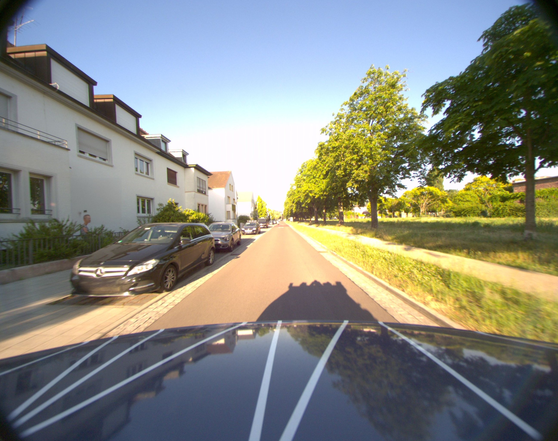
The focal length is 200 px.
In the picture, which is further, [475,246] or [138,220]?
[138,220]

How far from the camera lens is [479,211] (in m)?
31.4

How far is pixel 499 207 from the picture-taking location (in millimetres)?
28030

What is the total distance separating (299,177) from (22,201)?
133 feet

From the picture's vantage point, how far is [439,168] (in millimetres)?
8446

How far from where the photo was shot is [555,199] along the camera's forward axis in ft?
90.6

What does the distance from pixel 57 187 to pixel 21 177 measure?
1.12 meters

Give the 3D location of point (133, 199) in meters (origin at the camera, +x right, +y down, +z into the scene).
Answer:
(-10.03, -1.57, 13.42)

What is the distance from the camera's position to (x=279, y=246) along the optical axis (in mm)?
12355

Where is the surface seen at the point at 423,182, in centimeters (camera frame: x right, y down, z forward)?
(1049, -296, 1428)

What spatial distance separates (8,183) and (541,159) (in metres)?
19.1

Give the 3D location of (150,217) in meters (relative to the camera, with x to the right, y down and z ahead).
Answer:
(-10.13, -0.43, 15.27)

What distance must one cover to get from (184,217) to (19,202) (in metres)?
7.77

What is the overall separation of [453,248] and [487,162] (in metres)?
4.31

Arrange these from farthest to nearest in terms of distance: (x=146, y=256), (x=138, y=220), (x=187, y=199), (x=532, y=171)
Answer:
(x=187, y=199) → (x=138, y=220) → (x=532, y=171) → (x=146, y=256)

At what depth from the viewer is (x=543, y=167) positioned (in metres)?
6.30

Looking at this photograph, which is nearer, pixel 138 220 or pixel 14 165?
pixel 14 165

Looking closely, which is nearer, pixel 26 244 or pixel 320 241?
pixel 26 244

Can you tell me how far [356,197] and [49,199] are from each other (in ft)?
90.3

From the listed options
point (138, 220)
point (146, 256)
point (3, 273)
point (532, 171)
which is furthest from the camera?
point (138, 220)

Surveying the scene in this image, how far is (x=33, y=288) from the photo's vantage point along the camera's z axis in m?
5.09

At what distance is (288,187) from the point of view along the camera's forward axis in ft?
156

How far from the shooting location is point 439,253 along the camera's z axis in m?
7.43
